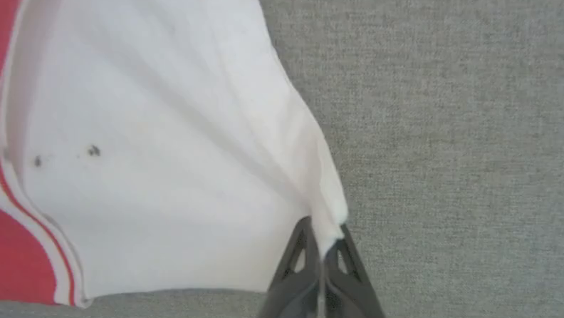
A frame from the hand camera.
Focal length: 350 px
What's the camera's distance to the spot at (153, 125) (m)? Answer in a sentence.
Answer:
From the viewpoint of this photo, the spot at (153, 125) is 0.136 m away.
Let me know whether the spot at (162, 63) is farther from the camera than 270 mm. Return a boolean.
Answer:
False
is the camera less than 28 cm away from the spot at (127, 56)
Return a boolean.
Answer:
True
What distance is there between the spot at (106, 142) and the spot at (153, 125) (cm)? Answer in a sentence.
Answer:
The distance from the spot at (106, 142) to the spot at (153, 125) is 1.8 cm.
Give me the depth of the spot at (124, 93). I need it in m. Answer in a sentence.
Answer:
The camera sees the spot at (124, 93) at a depth of 0.137 m.
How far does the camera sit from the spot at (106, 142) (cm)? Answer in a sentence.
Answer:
The distance between the lens and the spot at (106, 142) is 13.4 cm.
